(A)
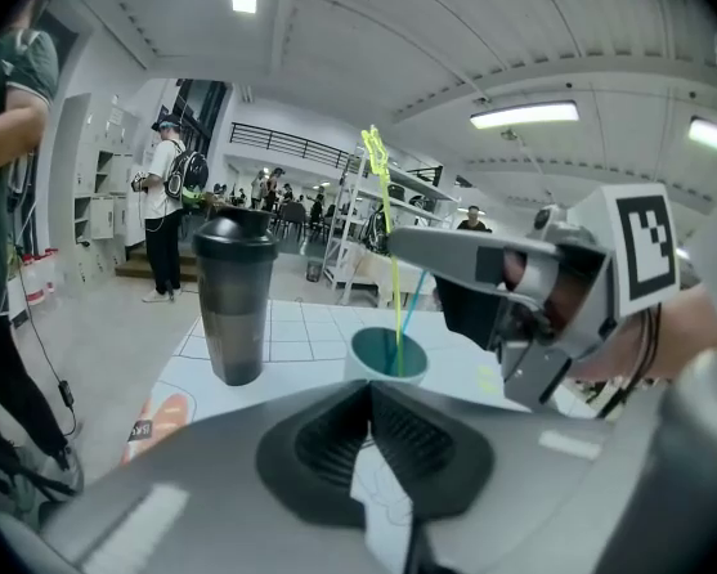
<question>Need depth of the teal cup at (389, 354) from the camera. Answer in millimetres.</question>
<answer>Maybe 216 mm.</answer>
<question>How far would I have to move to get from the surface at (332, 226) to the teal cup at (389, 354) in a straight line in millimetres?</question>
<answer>It comes to 2842 mm.</answer>
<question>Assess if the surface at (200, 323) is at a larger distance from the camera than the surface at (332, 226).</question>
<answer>No.</answer>
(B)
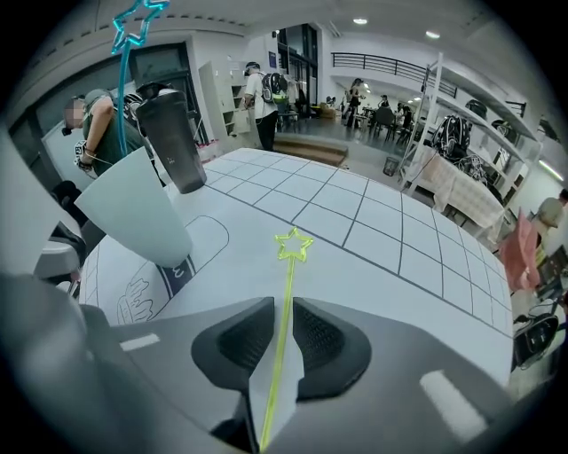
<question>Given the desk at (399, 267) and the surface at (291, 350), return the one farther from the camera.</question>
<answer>The desk at (399, 267) is further.</answer>
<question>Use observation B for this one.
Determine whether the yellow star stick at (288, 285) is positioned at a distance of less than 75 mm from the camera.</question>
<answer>No.</answer>
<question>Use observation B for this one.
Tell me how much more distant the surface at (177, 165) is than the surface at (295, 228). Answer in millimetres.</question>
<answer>31 mm farther.</answer>
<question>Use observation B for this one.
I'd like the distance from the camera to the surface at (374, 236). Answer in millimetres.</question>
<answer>147 mm, roughly.</answer>
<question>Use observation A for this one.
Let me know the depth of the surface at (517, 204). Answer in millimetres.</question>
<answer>It's 3804 mm away.</answer>
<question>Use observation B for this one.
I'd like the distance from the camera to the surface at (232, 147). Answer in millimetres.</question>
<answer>Looks like 2131 mm.</answer>
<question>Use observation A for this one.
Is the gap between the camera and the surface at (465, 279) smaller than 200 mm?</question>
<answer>Yes.</answer>
